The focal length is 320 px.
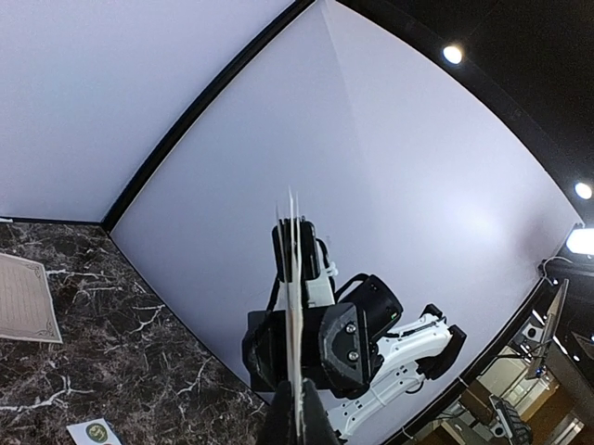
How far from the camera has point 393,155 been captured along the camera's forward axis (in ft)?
2.42

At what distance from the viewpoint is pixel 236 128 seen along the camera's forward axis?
0.81 metres

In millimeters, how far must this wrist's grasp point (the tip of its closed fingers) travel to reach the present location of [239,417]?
610

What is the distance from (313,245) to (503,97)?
2314 millimetres

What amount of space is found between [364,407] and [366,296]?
309mm

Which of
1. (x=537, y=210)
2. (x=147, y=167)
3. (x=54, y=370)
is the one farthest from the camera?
(x=147, y=167)

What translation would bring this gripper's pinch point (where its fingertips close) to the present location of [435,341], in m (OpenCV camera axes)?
(0.230, 0.133, 0.354)

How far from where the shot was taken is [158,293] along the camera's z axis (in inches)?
32.56

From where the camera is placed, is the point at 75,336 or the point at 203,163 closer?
the point at 75,336

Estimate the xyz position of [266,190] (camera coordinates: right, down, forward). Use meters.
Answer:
(-0.056, -0.083, 0.789)

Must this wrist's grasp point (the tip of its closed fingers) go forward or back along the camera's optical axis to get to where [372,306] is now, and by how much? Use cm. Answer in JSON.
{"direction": "forward", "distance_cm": 22.8}

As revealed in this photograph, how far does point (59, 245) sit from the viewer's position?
0.57m

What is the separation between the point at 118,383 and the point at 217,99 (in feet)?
2.40

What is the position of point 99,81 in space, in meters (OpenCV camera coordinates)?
(-0.374, -0.282, 0.509)

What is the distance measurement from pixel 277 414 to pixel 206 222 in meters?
0.77

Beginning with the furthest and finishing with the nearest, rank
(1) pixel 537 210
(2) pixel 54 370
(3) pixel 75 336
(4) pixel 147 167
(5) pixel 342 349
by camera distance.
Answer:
(4) pixel 147 167 > (1) pixel 537 210 > (3) pixel 75 336 > (2) pixel 54 370 > (5) pixel 342 349

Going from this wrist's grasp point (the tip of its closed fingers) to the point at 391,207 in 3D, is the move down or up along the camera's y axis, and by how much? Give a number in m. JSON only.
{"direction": "up", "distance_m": 0.094}

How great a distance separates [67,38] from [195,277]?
63.7 centimetres

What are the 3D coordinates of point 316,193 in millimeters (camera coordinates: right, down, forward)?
(67, -74, 767)

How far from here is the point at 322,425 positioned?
65mm

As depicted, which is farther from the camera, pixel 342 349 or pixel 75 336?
pixel 75 336

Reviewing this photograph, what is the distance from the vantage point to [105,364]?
43.9cm

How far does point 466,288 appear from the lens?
693 millimetres

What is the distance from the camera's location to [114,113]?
606mm

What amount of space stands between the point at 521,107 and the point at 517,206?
170.8 cm

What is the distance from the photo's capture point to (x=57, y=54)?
0.39 metres

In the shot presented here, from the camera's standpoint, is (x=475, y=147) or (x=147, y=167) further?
(x=147, y=167)
